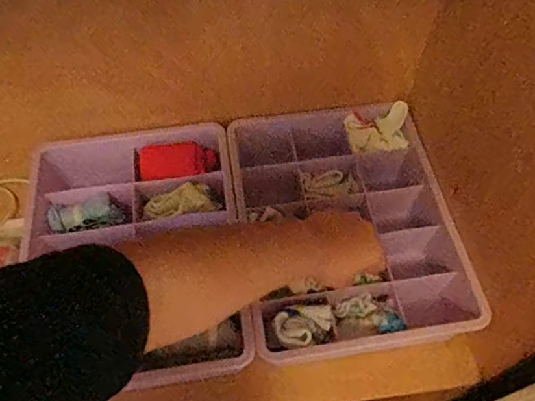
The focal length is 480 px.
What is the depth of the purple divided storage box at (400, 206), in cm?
57.0
